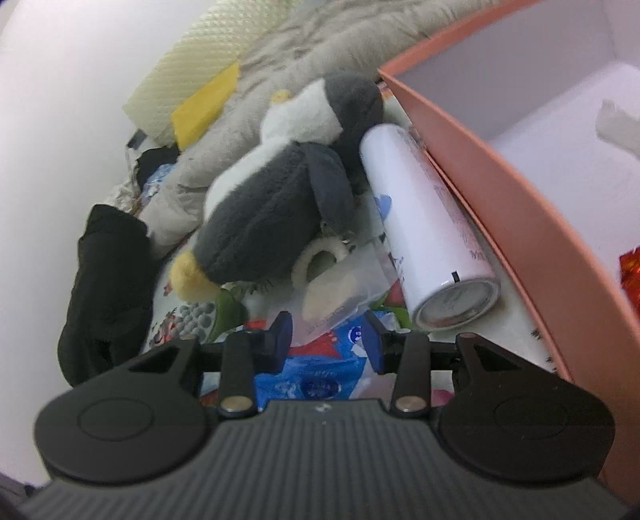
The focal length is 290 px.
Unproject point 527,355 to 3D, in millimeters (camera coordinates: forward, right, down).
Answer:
(142, 124, 66)

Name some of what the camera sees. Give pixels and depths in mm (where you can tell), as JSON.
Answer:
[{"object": "clear bag", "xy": [340, 291]}, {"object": "pink box", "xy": [520, 224], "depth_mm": 96}, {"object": "white can", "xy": [431, 216], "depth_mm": 182}]

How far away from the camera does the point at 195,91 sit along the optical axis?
4.911 feet

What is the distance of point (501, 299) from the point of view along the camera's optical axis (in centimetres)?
17.3

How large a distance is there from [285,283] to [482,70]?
0.956 feet

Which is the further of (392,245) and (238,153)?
(238,153)

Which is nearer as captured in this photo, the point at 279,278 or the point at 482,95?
the point at 482,95

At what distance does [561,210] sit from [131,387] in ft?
0.839

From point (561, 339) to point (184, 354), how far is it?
0.143 m

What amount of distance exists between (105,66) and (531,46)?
7.245ft

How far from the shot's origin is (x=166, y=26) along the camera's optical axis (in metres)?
1.243

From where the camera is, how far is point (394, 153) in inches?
9.60

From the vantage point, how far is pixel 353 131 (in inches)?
11.39

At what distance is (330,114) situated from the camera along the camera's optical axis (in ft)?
0.915

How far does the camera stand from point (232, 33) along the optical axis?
4.356 ft

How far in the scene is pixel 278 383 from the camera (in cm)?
15.5

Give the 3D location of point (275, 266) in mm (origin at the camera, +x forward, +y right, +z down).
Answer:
(264, -44, 17)

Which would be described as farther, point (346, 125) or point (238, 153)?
point (238, 153)
